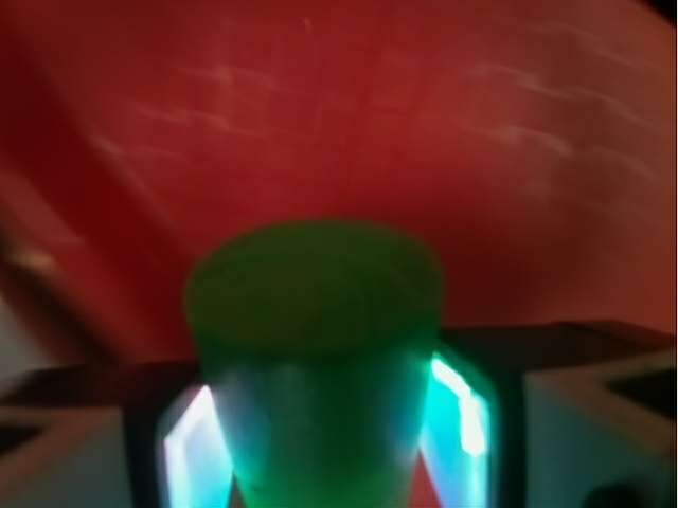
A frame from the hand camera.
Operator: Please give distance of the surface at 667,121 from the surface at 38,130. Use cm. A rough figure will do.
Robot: Straight line: 14 cm.
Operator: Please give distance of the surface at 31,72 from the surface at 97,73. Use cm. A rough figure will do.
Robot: Straight line: 2 cm.
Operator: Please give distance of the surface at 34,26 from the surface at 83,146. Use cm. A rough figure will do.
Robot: Straight line: 3 cm.
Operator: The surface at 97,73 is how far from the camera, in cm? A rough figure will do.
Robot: 7 cm or so.
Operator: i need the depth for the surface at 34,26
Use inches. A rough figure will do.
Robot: Roughly 3 in.
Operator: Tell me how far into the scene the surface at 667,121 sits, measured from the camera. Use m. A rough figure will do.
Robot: About 0.06 m.
